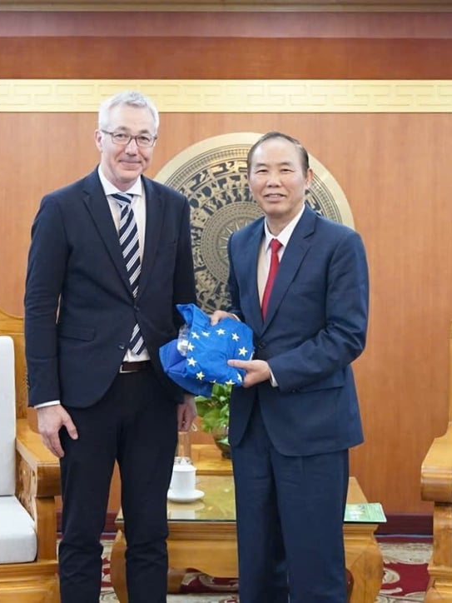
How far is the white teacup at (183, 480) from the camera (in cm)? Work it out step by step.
Edges: (186, 464), (186, 502)
Actual size ≈ 11.2 cm
Apparent size = 502 − 464 = 38 px
Focal length ≈ 970 px
Distance = focal length × actual size / apparent size = 970 × 11.2 / 38 = 285.9 cm
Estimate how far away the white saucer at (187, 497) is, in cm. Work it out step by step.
Edges: (167, 496), (203, 496)
Actual size ≈ 10.7 cm
Apparent size = 203 − 167 = 36 px
Distance = focal length × actual size / apparent size = 970 × 10.7 / 36 = 288.3 cm
